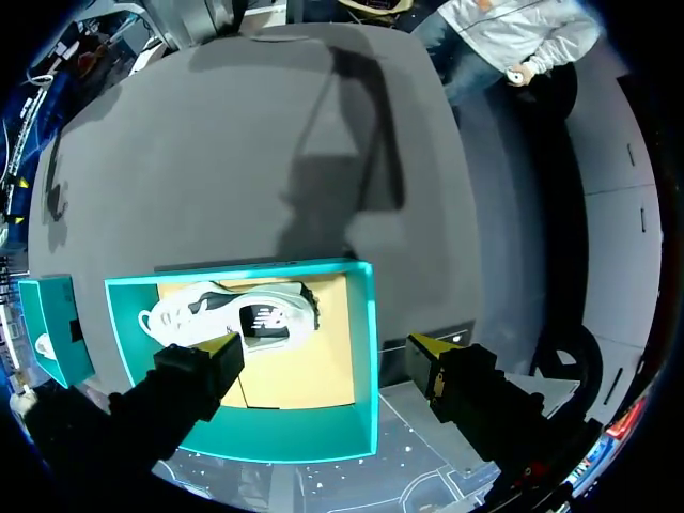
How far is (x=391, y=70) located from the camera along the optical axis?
1.230 feet

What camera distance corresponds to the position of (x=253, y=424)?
1.003 ft

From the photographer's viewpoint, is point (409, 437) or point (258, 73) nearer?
point (258, 73)

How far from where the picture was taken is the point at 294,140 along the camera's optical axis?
0.359m

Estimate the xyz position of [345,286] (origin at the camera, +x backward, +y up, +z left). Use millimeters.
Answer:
(-371, -51, -18)

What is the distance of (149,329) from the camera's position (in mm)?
273

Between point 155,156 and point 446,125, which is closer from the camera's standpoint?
point 155,156

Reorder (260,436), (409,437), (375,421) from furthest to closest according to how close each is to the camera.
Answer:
1. (409,437)
2. (260,436)
3. (375,421)

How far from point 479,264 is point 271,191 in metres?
0.429

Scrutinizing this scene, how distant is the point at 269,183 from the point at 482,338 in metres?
1.285

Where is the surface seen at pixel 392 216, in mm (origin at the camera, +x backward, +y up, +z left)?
(-380, 68, -101)

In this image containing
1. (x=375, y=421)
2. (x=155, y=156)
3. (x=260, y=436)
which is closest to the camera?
(x=375, y=421)

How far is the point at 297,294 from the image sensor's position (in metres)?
0.308

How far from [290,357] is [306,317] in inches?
5.52

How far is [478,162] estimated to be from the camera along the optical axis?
1257mm

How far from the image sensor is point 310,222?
36.5 centimetres

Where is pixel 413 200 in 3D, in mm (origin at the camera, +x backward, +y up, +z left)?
(-384, 100, -142)

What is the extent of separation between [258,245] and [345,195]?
16.7 cm

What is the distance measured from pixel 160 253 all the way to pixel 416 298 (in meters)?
0.486

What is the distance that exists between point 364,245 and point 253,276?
207 millimetres

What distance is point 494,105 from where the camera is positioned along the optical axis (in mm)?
1294

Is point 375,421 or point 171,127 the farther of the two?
point 171,127

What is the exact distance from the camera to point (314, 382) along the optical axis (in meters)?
0.364
